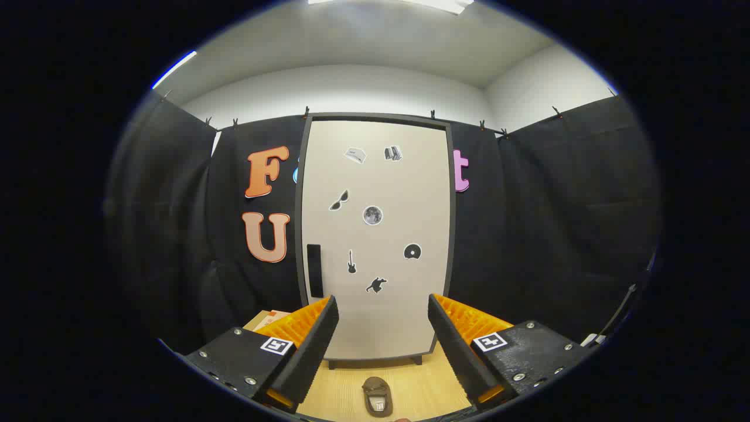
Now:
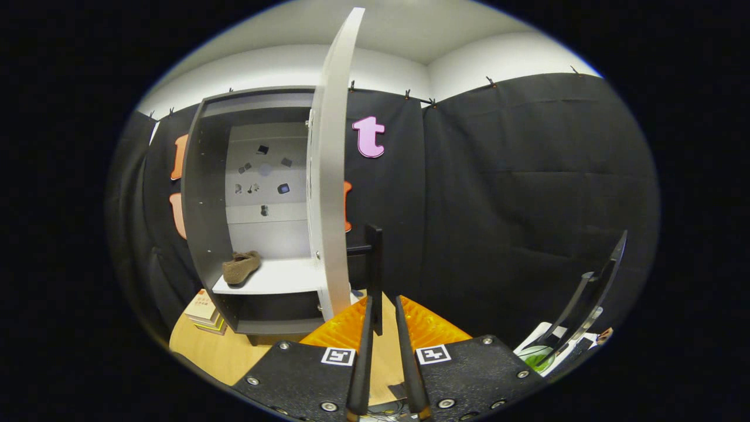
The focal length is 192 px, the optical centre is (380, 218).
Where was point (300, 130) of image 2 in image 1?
hidden
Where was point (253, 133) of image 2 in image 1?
hidden
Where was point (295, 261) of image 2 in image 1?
hidden
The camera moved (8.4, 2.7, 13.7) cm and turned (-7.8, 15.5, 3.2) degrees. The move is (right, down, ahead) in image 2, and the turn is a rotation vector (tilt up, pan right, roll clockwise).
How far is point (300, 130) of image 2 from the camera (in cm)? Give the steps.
Match in image 1: hidden, so can't triangulate
Depth by eye ~ 62.4 cm
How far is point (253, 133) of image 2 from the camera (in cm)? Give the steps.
Match in image 1: hidden, so can't triangulate
Depth by eye ~ 53.8 cm
